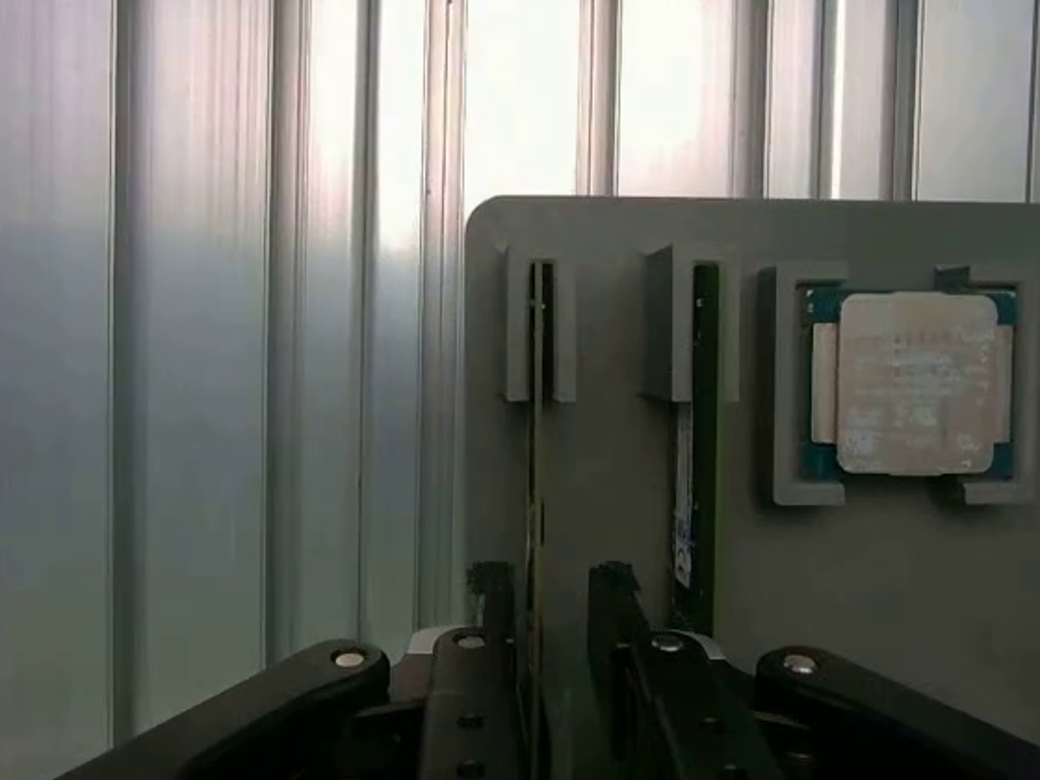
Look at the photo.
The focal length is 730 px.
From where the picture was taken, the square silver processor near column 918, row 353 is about 17.1cm away.
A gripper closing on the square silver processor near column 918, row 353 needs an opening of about 4.0cm.
